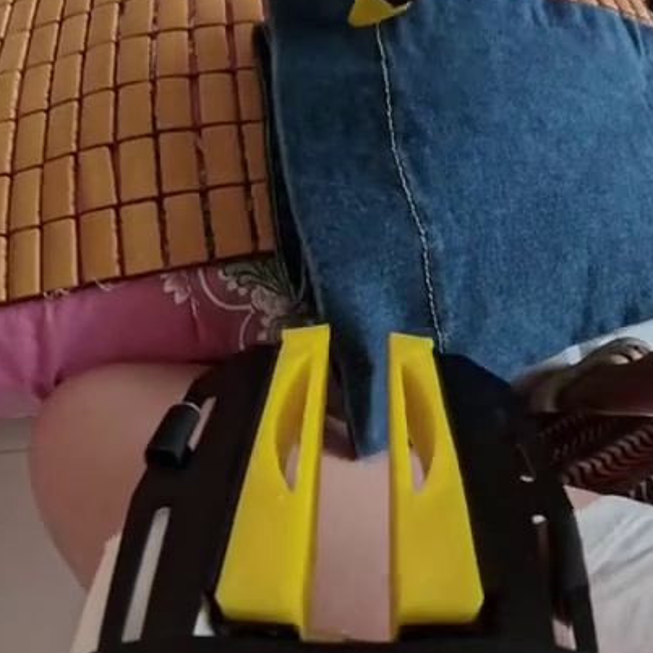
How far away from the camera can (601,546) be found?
0.743 ft

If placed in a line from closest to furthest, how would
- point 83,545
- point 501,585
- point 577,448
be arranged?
point 501,585
point 83,545
point 577,448

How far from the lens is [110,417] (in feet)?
0.789

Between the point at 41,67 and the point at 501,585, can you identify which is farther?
the point at 41,67

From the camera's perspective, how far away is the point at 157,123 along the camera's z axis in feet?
0.841

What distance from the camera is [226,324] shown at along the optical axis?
27.0 cm

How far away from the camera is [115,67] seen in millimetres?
264

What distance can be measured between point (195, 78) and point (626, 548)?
0.402 meters

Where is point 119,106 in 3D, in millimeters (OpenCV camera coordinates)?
(-134, -140, 257)

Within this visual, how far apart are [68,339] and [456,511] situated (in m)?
0.256

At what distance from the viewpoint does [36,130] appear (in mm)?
255

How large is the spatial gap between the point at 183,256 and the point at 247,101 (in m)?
0.108

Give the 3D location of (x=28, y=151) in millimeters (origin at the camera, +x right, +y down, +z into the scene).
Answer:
(-198, -114, 253)

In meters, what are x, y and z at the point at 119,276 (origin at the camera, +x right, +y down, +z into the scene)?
(-0.117, -0.028, 0.243)

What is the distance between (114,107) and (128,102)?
0.011 meters

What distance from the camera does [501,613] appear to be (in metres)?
0.056

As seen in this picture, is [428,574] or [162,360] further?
[162,360]

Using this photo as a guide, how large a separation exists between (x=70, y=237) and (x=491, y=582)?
27.0 centimetres

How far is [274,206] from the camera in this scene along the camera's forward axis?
253mm

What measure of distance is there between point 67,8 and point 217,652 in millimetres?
407

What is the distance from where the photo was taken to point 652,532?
225 millimetres

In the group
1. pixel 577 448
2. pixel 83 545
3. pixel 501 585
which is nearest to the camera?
pixel 501 585

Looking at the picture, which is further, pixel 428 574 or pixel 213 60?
pixel 213 60
